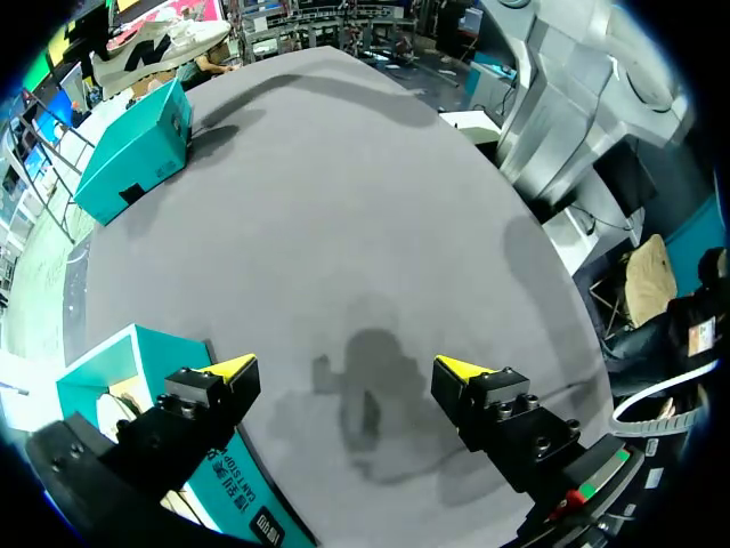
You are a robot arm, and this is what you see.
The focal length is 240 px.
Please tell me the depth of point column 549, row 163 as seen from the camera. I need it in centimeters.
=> The camera is separated from point column 549, row 163 by 51.4 centimeters.
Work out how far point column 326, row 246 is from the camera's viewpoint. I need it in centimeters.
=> Point column 326, row 246 sits 34.3 centimeters from the camera.
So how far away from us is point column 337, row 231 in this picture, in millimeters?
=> In this image, the depth of point column 337, row 231 is roughly 352 millimeters.
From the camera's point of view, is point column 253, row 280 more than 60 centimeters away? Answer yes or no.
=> no
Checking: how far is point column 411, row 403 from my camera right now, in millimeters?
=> Relative to the camera, point column 411, row 403 sits at a depth of 269 millimeters.
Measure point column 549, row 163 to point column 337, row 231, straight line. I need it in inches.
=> As the crow flies, point column 549, row 163 to point column 337, row 231 is 27.7 inches.
